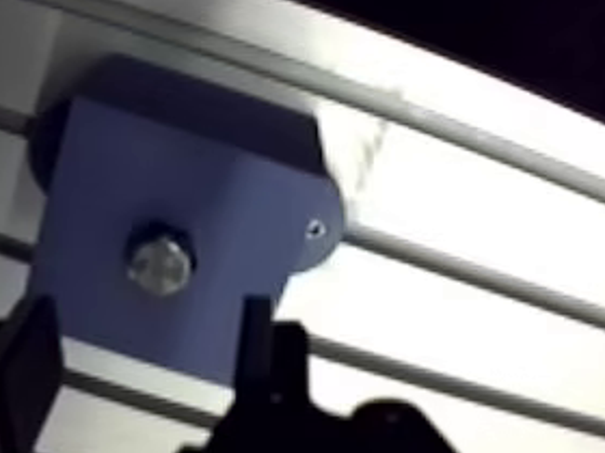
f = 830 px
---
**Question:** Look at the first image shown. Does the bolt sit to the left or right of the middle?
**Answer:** left

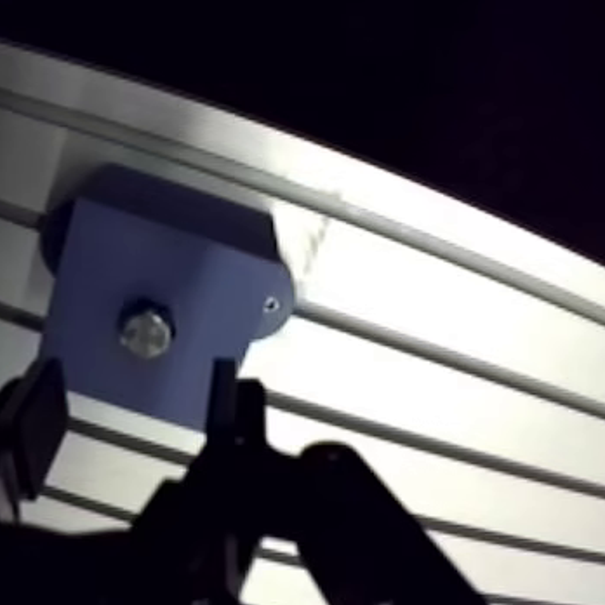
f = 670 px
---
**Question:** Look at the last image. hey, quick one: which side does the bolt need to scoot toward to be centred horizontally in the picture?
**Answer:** right

